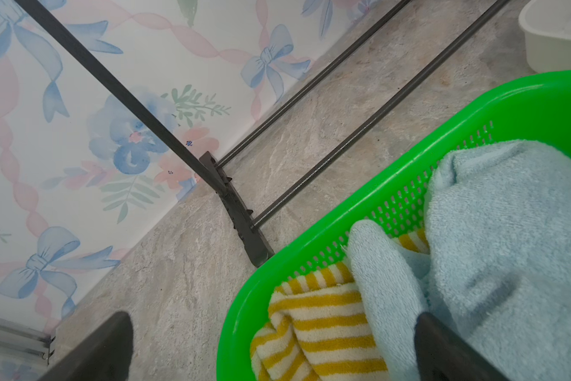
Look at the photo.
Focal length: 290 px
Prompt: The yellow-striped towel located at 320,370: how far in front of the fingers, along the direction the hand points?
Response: 7 cm.

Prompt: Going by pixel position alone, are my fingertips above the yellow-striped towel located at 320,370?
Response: Yes.

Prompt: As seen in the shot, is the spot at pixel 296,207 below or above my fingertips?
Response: Above.

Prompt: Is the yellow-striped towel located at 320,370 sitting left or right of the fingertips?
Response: Right.

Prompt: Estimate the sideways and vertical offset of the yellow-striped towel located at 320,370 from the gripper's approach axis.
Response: 3 cm to the right, 15 cm down.

